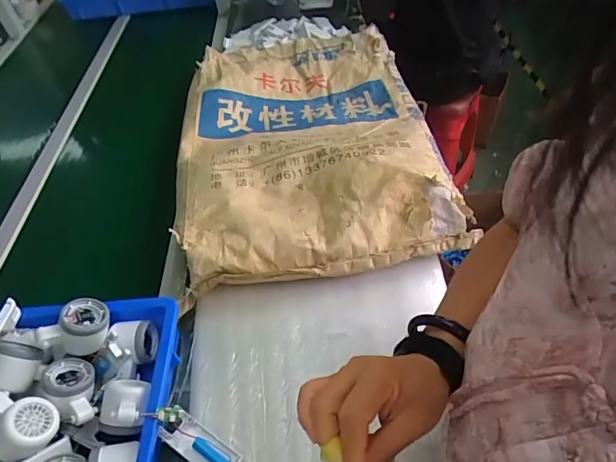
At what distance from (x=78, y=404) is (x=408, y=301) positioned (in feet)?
1.506

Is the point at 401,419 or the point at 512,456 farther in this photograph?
the point at 401,419

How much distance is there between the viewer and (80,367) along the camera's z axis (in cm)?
54.9

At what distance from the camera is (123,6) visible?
1472mm

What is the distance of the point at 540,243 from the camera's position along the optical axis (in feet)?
0.896

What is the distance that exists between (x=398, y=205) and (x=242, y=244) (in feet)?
0.800

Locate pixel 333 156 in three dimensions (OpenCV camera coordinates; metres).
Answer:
(0.042, -0.122, 0.720)

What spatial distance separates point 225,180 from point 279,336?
27.7 cm

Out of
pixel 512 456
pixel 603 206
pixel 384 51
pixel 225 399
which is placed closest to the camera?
pixel 603 206

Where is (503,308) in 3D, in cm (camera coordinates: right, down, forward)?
(13.2, 5.3, 29.5)

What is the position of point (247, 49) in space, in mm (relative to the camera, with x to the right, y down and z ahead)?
(-157, -476, 1140)

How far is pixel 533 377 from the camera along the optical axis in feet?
0.866

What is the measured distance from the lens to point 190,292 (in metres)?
0.634

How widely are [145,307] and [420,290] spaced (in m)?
0.404

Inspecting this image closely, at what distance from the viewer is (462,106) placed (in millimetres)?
1466

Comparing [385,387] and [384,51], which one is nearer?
[385,387]

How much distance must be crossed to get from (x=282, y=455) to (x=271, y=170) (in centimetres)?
43.5

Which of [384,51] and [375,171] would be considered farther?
[384,51]

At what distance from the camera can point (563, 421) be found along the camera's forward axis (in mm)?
254

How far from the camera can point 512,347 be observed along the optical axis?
0.289 metres

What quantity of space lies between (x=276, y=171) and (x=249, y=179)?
0.048 m

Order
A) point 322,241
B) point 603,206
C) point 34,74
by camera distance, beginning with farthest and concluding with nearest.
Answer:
point 34,74 > point 322,241 > point 603,206

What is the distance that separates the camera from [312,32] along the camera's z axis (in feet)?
3.797
